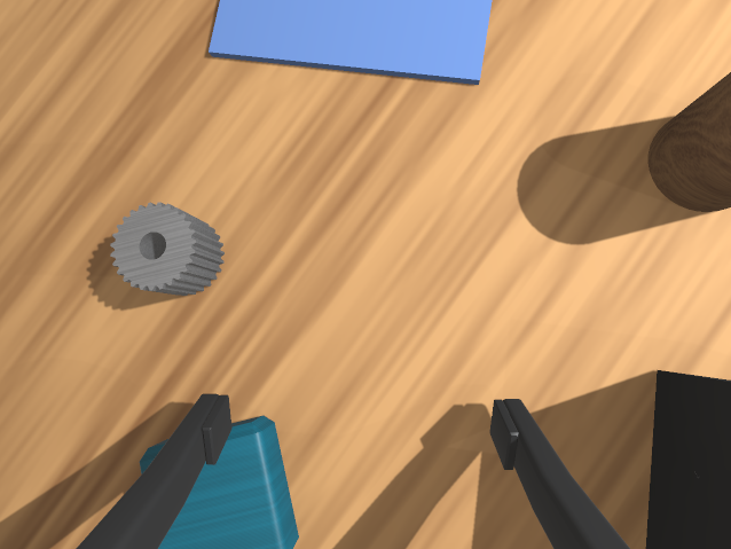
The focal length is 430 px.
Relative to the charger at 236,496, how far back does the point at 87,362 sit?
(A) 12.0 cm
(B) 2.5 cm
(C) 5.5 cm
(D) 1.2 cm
B

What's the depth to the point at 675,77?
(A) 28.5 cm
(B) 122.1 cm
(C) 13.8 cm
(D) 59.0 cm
C

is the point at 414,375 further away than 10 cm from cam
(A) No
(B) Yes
B

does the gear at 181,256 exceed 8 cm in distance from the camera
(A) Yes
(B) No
A

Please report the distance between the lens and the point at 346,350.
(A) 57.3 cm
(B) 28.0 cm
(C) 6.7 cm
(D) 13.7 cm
D

